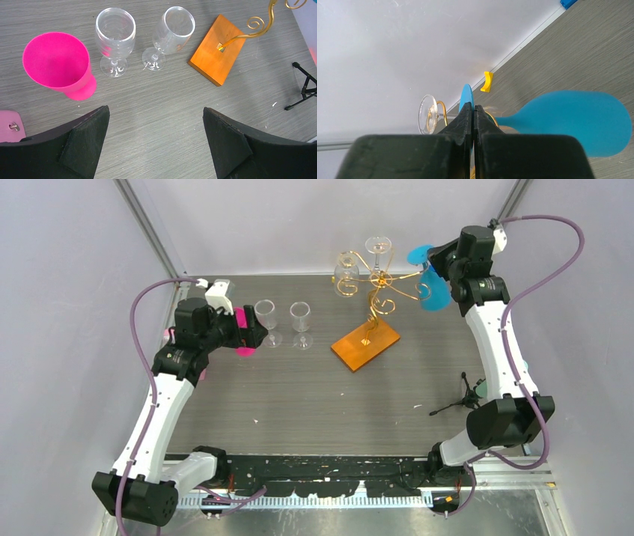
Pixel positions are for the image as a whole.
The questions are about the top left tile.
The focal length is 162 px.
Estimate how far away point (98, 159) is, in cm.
12.3
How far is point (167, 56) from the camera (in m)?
0.458
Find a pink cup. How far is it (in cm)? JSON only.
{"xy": [55, 62], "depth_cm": 27.6}
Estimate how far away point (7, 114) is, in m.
0.301
